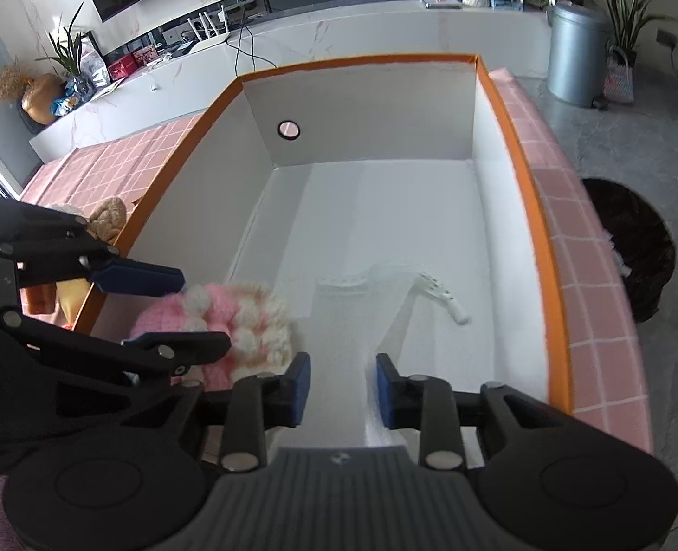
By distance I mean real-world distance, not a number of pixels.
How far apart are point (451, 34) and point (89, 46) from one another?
1917mm

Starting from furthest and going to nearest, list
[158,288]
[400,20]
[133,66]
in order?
[133,66] → [400,20] → [158,288]

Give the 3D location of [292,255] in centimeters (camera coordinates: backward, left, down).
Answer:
(-28.6, 3.9, -1.7)

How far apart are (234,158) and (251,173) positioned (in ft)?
0.106

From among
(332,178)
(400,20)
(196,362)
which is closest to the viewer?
(196,362)

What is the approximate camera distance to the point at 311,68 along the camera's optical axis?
10.00 inches

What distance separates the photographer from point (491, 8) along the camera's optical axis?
38.05 inches

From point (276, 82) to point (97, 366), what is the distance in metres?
0.262

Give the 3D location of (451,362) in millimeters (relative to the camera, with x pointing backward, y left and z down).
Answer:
(-212, -72, 56)

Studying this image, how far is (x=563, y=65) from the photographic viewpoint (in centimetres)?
91.6

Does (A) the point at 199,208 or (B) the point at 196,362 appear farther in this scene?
(A) the point at 199,208

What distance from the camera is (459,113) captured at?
0.264 metres

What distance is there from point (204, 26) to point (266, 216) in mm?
1566

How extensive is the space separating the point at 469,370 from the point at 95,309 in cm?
22.4

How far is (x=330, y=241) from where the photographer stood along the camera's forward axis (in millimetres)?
286

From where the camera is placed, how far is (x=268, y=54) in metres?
1.217

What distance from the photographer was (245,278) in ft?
0.925

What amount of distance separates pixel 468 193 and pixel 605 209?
1.414ft

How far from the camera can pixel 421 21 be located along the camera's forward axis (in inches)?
40.91

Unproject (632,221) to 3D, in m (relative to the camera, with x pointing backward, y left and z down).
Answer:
(-0.462, -0.536, -0.101)

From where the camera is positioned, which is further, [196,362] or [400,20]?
[400,20]

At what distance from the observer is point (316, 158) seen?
340 millimetres

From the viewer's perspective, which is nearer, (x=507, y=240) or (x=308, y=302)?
(x=507, y=240)
